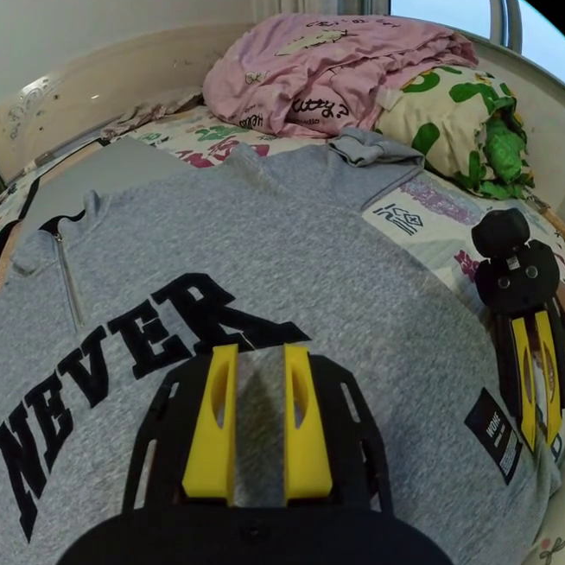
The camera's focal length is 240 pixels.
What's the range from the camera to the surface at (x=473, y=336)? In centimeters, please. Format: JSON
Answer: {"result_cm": 22.3}
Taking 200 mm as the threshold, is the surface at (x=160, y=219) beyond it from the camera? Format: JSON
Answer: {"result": true}
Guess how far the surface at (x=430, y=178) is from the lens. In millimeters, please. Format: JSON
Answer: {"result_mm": 542}
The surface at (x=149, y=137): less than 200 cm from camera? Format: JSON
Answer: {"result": true}
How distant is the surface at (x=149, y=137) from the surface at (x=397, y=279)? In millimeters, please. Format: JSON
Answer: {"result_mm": 1048}
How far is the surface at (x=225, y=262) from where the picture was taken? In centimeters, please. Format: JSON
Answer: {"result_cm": 28.1}
